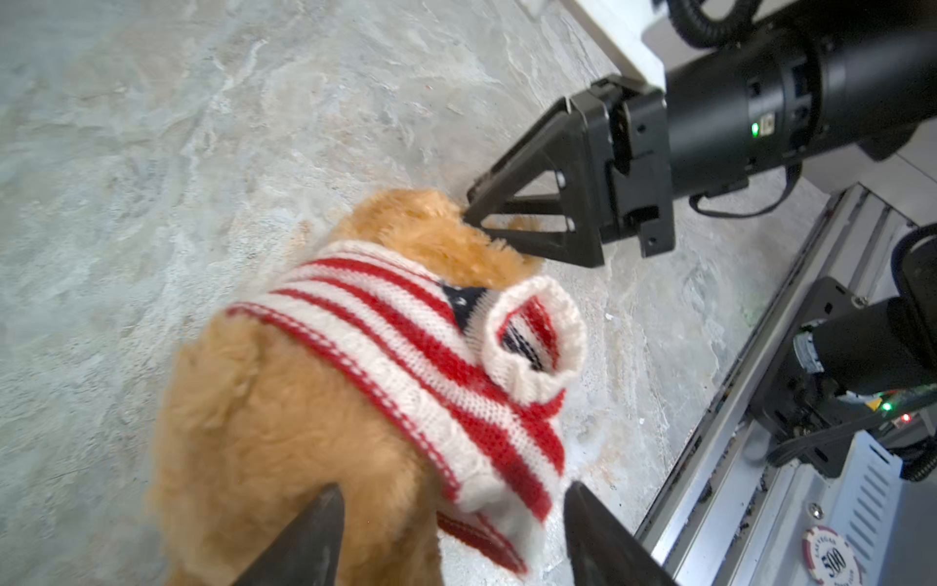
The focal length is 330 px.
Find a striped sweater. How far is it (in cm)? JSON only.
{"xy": [463, 361], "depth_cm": 11.3}
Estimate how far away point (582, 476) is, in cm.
23.0
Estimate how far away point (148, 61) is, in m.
0.316
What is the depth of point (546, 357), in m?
0.128
